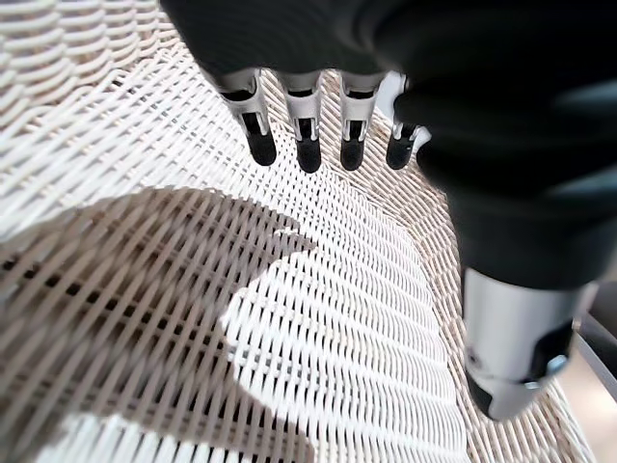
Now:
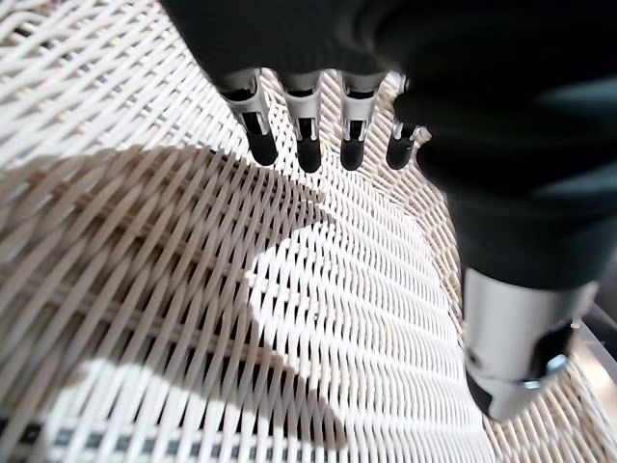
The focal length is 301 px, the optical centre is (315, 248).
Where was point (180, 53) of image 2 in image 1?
[217, 97]
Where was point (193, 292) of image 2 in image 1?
[220, 255]
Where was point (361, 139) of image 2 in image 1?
on the gripper
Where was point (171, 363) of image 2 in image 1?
[204, 295]
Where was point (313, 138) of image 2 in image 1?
on the gripper
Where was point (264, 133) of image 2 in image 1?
on the gripper
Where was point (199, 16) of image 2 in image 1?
on the gripper
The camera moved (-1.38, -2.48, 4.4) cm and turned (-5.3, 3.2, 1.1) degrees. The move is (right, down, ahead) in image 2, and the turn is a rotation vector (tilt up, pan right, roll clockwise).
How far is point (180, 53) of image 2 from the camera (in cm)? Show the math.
Match in image 1: (217, 97)
Lens distortion: small
Without the rotation = (217, 97) rotated by (5.3, -3.2, -1.1) degrees = (189, 59)
Parallax in x = 189 − 180 = 9 px, too small to triangulate
Depth ≈ 16.0 cm
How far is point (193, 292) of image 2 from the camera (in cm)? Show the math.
Match in image 1: (220, 255)
Lens distortion: small
Without the rotation = (220, 255) rotated by (5.3, -3.2, -1.1) degrees = (201, 229)
Parallax in y = 229 − 292 = -63 px
Pixels from centre = 229 − 248 = -19 px
Depth = (focal length × move down − pixels from centre × move ahead) ÷ parallax = (301 × (-2.48) − (-19) × 4.4) ÷ (-63) = (-746.48 − (-83.6)) ÷ (-63) = -662.88 ÷ (-63) = 10.5 cm
